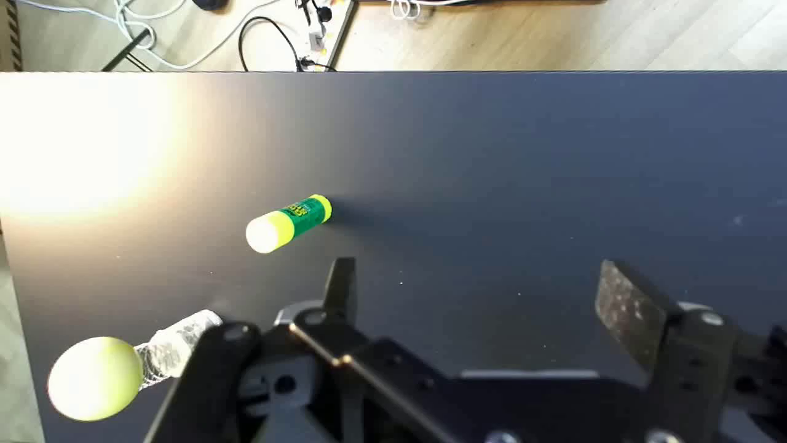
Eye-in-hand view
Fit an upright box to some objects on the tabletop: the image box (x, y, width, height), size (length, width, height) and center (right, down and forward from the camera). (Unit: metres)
- green glue stick: [246, 194, 86, 59], [0.031, 0.030, 0.115], [-0.096, -0.002, 0.433] m

